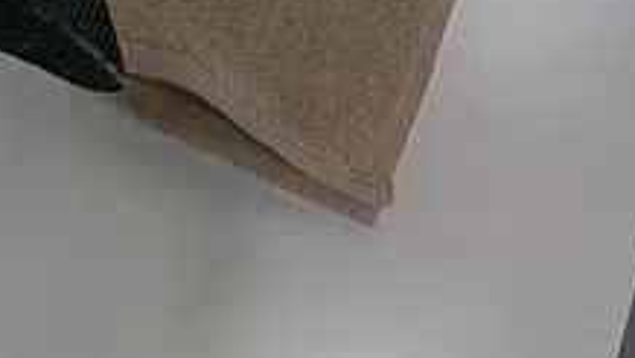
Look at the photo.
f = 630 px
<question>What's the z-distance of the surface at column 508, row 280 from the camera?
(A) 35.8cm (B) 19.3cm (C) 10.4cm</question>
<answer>(A) 35.8cm</answer>
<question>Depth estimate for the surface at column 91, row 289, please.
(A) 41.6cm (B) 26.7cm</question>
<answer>(B) 26.7cm</answer>
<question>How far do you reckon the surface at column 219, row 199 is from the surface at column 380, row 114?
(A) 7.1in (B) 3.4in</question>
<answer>(B) 3.4in</answer>
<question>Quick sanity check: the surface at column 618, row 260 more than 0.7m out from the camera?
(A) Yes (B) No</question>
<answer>(B) No</answer>
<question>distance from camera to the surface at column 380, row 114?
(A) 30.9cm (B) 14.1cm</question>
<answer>(A) 30.9cm</answer>
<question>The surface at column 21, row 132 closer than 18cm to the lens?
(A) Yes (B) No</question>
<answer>(B) No</answer>
